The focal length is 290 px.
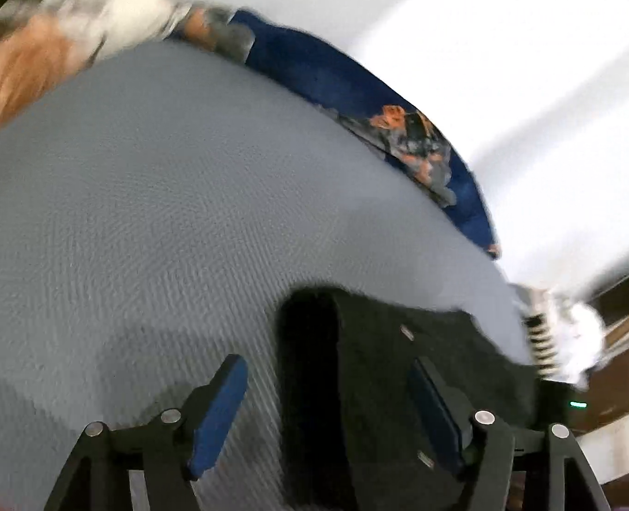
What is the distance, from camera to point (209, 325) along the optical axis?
17.0 centimetres

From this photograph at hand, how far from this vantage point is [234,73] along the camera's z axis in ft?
1.281

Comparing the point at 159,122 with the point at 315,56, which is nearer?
the point at 159,122

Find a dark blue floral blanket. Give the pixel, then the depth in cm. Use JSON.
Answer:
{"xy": [395, 124], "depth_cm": 51.2}

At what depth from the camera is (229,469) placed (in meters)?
0.123

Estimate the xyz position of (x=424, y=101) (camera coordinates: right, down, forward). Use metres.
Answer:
(0.245, -0.357, 0.552)

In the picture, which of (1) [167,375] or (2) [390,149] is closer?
(1) [167,375]

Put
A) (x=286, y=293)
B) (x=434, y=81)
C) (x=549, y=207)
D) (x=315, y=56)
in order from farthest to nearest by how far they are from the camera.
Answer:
(x=549, y=207), (x=434, y=81), (x=315, y=56), (x=286, y=293)

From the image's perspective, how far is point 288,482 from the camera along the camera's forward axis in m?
0.136

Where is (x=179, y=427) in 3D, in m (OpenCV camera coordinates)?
(-0.040, 0.048, 0.065)

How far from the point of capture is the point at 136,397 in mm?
117

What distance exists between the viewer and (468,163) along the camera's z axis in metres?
0.660

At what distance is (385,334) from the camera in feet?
0.729

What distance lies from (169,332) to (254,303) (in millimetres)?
67

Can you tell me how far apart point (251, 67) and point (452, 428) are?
54.7cm

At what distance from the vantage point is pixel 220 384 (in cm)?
8.8

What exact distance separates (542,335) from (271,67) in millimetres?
1261

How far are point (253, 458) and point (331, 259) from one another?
0.194m
